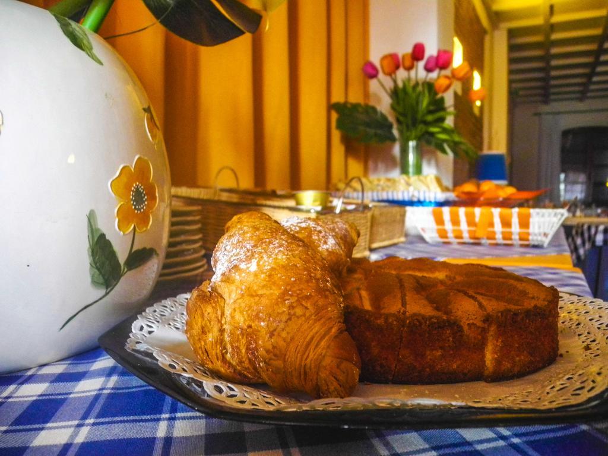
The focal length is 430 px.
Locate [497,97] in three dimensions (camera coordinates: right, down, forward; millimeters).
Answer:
(2369, -1605, 5316)

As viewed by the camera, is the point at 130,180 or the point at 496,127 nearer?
the point at 130,180

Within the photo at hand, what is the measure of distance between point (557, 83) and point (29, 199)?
6.33 metres

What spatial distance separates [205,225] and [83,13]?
58cm

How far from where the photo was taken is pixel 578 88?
474 cm

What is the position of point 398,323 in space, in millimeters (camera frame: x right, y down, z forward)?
(77, 77, 351)

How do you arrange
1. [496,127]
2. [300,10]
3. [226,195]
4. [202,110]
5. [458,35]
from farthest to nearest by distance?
[496,127], [458,35], [300,10], [202,110], [226,195]

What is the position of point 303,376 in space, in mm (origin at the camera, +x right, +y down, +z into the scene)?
(0, 100, 293)

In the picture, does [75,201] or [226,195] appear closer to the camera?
[75,201]

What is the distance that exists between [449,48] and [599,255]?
59.2 inches

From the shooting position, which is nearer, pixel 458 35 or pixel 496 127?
pixel 458 35

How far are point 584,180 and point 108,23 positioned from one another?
33.2 ft

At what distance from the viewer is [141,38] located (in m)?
1.21

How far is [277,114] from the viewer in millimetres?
1917

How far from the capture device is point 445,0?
2.58 m

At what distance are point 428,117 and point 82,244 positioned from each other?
2.11 meters

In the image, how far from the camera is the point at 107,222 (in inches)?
15.7

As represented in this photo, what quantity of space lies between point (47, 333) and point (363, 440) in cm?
30

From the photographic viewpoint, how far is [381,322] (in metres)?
0.35

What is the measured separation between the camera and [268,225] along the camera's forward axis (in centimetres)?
39

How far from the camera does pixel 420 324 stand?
0.35 meters

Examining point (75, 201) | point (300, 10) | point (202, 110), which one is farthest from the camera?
point (300, 10)

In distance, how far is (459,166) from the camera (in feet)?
11.0
